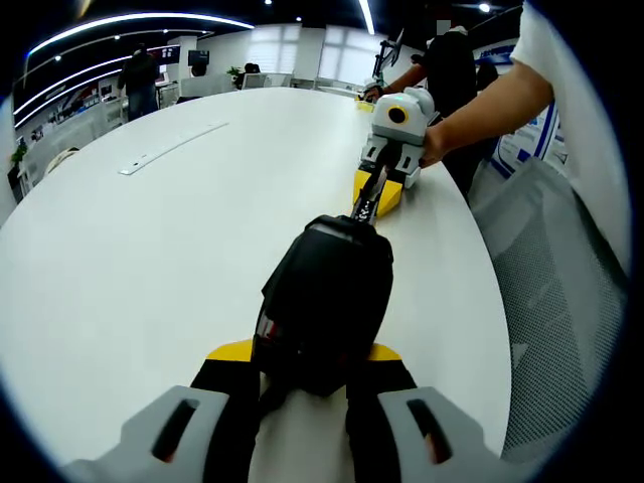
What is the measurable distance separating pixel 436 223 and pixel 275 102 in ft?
2.689

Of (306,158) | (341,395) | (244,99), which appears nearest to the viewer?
(341,395)

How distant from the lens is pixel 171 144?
0.322 meters

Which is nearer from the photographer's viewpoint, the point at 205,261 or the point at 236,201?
the point at 205,261

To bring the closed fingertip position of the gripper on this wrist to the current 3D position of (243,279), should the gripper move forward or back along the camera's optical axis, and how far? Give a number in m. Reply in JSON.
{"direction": "forward", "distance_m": 0.039}

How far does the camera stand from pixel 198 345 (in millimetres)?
113

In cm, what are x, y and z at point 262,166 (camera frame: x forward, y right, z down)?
(28.5, -7.5, -11.4)

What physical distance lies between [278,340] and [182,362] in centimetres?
9.1

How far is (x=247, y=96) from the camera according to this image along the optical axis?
33.04 inches

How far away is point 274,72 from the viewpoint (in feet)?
13.537

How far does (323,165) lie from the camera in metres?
0.315

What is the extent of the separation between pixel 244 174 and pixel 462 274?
300mm

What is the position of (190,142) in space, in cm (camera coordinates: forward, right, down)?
(33.8, -24.8, -20.7)

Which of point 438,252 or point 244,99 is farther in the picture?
point 244,99

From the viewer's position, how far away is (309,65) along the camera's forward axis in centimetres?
400.7

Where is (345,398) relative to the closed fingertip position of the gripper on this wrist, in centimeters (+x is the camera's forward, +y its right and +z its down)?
(-1.0, 1.6, 3.7)

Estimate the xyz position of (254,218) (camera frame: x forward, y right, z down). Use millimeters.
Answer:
(204, -60, -26)

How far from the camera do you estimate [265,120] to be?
48.5 centimetres

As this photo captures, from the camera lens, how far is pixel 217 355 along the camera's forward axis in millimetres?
84

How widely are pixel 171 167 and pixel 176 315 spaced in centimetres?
25.1

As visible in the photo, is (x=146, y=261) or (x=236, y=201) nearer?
(x=146, y=261)

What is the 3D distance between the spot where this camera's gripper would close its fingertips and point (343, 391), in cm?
3.6

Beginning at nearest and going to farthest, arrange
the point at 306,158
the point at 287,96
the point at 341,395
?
the point at 341,395
the point at 306,158
the point at 287,96

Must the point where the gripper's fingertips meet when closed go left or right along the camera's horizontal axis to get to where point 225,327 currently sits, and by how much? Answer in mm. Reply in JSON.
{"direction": "left", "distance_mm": 63}

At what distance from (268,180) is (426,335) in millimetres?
245

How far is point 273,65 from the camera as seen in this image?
411.5 cm

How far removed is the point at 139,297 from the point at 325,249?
155 millimetres
